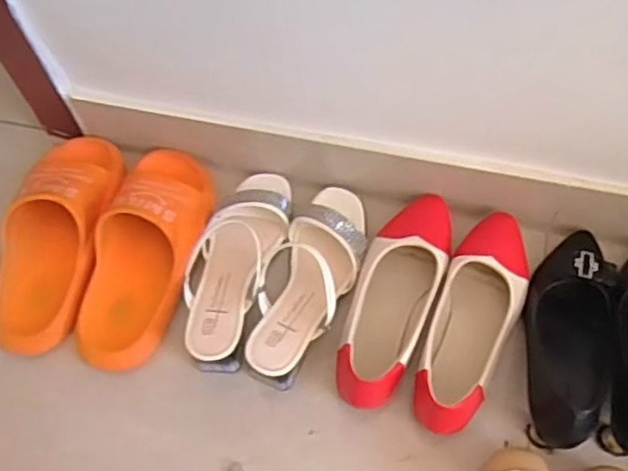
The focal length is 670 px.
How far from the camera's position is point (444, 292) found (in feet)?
2.28

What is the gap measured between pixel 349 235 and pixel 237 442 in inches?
9.64

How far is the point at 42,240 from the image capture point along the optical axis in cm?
73.5

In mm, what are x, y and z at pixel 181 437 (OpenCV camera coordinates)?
(-135, 206, 696)

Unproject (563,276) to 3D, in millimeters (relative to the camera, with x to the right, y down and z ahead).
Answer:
(261, 43, 689)

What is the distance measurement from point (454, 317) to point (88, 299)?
38.7 centimetres

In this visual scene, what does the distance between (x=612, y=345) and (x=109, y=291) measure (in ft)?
1.69

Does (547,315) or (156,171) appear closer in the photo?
(547,315)

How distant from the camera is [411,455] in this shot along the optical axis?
2.147ft

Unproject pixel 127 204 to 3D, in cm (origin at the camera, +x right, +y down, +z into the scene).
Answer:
(-19.8, -3.3, 73.1)

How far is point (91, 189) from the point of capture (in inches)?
29.63

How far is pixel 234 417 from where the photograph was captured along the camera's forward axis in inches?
27.48

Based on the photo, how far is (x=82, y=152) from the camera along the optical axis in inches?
31.77

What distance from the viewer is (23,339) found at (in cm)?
71.3

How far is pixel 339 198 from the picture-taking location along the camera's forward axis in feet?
2.54

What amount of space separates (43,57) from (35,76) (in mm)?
23

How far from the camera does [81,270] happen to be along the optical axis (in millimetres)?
739

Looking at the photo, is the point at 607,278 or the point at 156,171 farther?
the point at 156,171

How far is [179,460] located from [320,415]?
0.15 metres

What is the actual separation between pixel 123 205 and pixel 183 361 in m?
0.17

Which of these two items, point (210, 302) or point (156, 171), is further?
point (156, 171)
